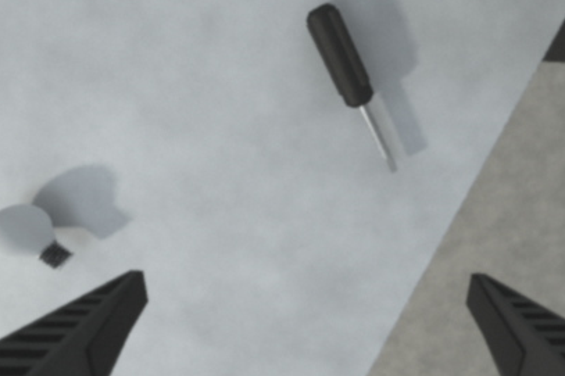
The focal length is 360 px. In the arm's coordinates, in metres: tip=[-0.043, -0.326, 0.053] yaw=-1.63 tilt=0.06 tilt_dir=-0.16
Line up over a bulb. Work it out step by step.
Bulb: at (25, 236)
Going straight down, the gripper lands at: (308, 166)
Error right in the picture ≈ -0.159 m
Error up in the picture ≈ -0.034 m
Picture right, in the arm's axes = (cos(yaw), sin(yaw)) = (cos(-1.63), sin(-1.63)) = (-0.059, -0.998)
Picture up, in the arm's axes = (-sin(yaw), cos(yaw)) = (0.998, -0.059)
Move = error right · picture right + error up · picture up = -0.159 · (-0.059, -0.998) + (-0.034) · (0.998, -0.059) = (-0.025, 0.161) m
Goal = tip + move = (-0.043, -0.326) + (-0.025, 0.161) = (-0.068, -0.165) m
Distance to move = √((-0.025)² + 0.161²) = 0.163 m
Lined up before moving (within 0.02 m)? 0.163 ≥ 0.02, so no
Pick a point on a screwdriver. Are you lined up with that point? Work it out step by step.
Screwdriver: at (346, 70)
Going straight down, the gripper lands at: (308, 166)
Error right in the picture ≈ 0.019 m
Error up in the picture ≈ 0.059 m
Picture right, in the arm's axes = (cos(yaw), sin(yaw)) = (cos(-1.63), sin(-1.63)) = (-0.059, -0.998)
Picture up, in the arm's axes = (-sin(yaw), cos(yaw)) = (0.998, -0.059)
Move = error right · picture right + error up · picture up = 0.019 · (-0.059, -0.998) + 0.059 · (0.998, -0.059) = (0.058, -0.022) m
Goal = tip + move = (-0.043, -0.326) + (0.058, -0.022) = (0.015, -0.348) m
Distance to move = √(0.058² + (-0.022)²) = 0.062 m
Lined up (within 0.02 m)? 0.062 ≥ 0.02, so no
